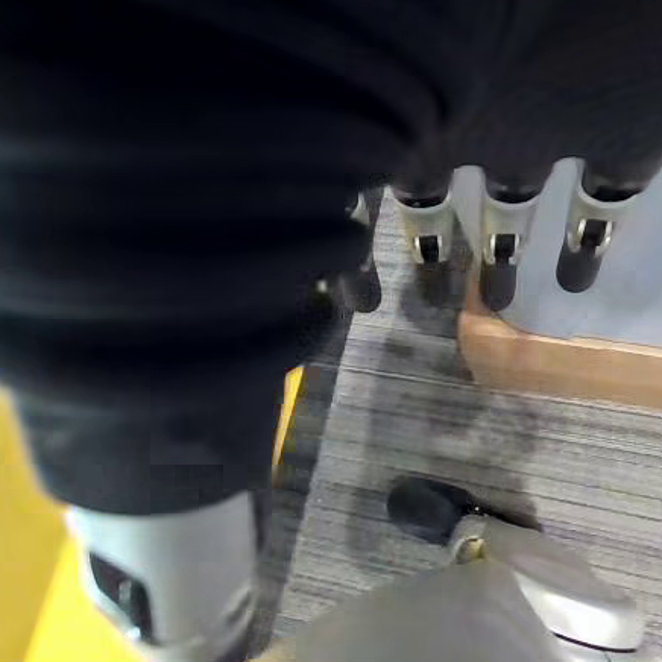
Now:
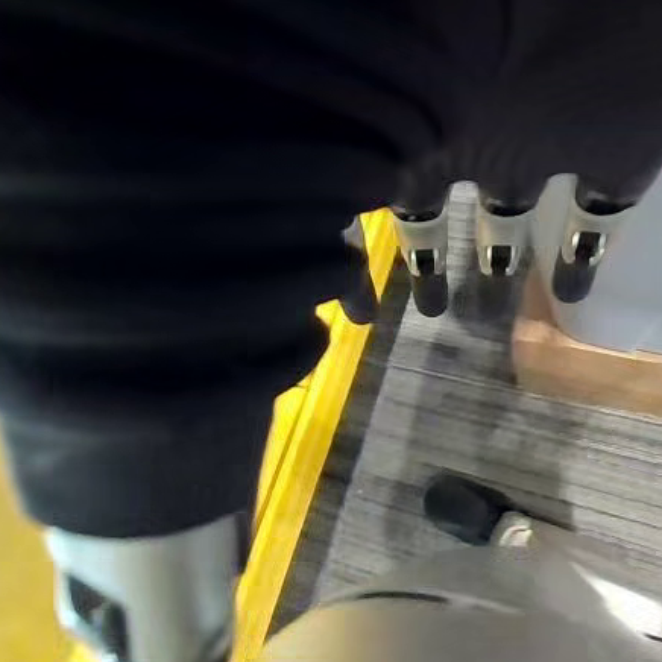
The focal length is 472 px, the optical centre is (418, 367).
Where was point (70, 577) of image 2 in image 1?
on the gripper
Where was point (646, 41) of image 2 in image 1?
on the gripper
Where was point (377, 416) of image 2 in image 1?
[332, 422]
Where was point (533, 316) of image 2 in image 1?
[476, 310]
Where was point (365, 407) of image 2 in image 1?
[317, 414]
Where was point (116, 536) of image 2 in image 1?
on the gripper
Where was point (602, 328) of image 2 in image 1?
[547, 318]
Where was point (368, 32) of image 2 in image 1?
on the gripper
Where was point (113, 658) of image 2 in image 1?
on the gripper
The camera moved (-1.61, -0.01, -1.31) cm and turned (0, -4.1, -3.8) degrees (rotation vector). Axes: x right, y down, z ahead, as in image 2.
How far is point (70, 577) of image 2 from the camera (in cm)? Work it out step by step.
Same point in image 1: it moves with the camera, so can't triangulate
Depth by eye ≈ 6.5 cm
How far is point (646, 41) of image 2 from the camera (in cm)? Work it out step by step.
Same point in image 1: it moves with the camera, so can't triangulate
Depth by eye ≈ 6.2 cm
